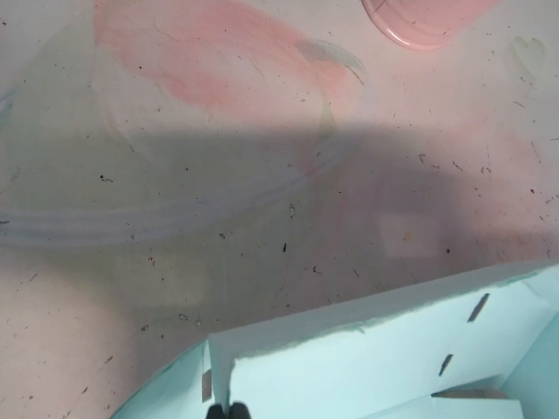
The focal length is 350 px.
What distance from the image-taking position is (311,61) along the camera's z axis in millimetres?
252

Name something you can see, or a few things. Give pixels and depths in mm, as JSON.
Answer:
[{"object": "paper box", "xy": [361, 416], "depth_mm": 186}]

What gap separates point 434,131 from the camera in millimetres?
282

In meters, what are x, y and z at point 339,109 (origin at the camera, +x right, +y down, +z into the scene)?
(0.039, -0.064, 0.254)

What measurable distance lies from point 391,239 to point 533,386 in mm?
104

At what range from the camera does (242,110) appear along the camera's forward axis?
226 millimetres

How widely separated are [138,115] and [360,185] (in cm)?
15.2

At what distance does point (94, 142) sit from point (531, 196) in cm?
32.3

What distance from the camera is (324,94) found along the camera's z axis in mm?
252

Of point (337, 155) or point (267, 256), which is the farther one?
point (337, 155)

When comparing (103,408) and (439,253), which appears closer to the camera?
(103,408)

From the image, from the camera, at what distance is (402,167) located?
0.871 feet

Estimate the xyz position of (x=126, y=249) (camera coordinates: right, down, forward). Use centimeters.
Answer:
(-8.6, 2.1, 18.4)

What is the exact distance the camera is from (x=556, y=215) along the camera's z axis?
31.4 centimetres

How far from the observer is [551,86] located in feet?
1.115

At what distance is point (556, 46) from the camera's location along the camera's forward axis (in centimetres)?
35.1

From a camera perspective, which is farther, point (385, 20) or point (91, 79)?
point (385, 20)

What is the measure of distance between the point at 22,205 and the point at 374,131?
0.227 m
